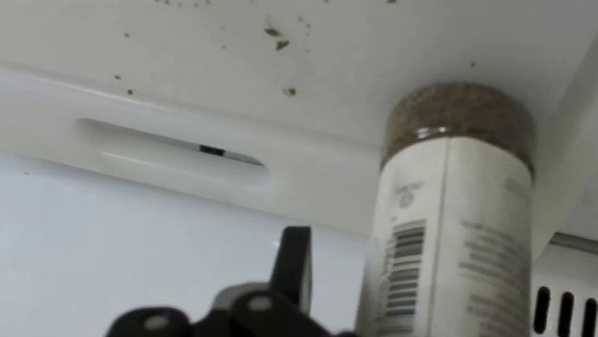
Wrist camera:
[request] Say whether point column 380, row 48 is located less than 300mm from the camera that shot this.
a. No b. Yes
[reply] b. Yes
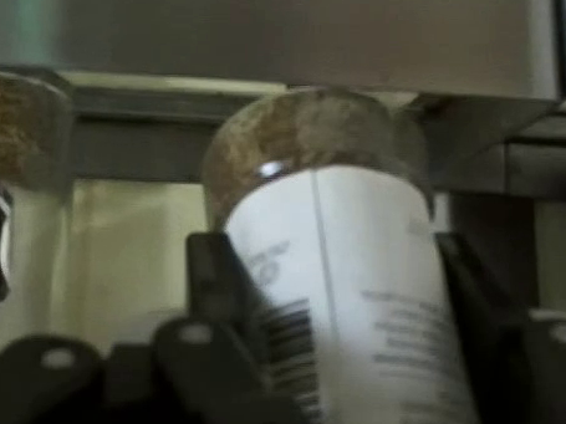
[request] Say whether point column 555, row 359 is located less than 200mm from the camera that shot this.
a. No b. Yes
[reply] b. Yes
